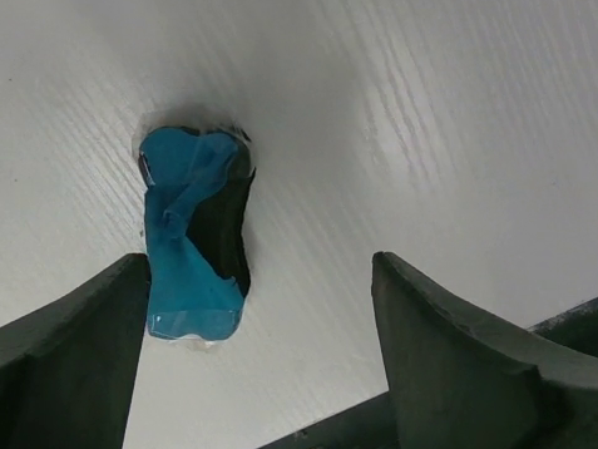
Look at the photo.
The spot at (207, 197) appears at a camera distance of 16.8 centimetres.
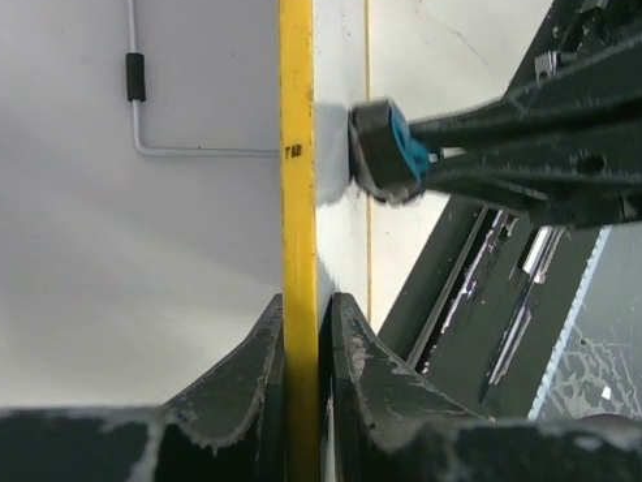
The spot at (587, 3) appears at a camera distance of 54.2 centimetres.
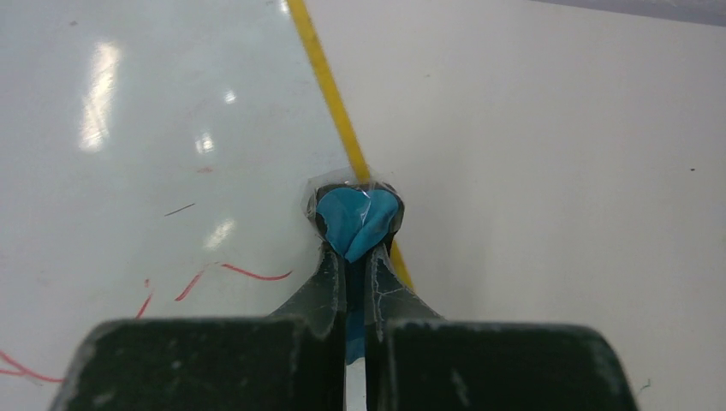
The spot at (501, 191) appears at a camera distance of 31.5 centimetres.
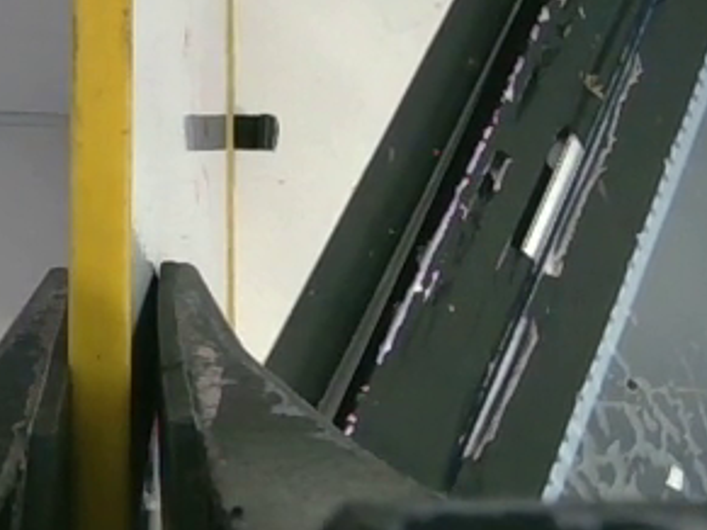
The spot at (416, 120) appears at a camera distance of 47.8 centimetres.
